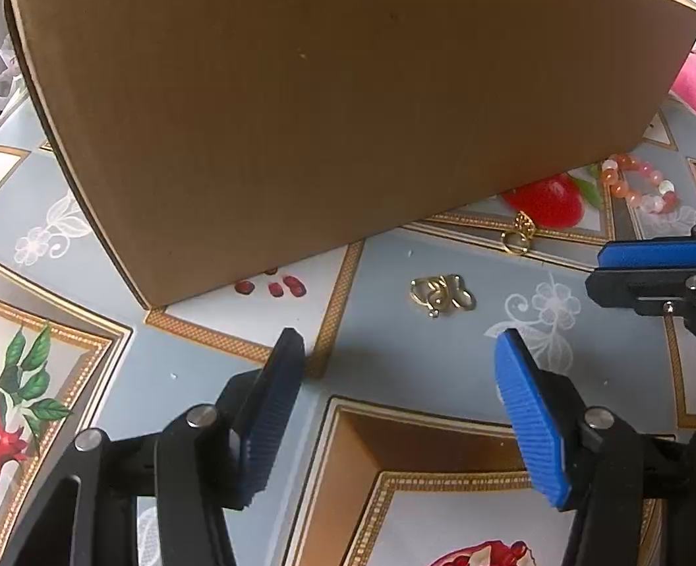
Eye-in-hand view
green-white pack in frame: NO
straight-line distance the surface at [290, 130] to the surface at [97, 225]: 5.9 cm
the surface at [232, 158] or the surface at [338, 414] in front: the surface at [232, 158]
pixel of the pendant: [519, 235]
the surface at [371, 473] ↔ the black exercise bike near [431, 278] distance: can't see any black exercise bike
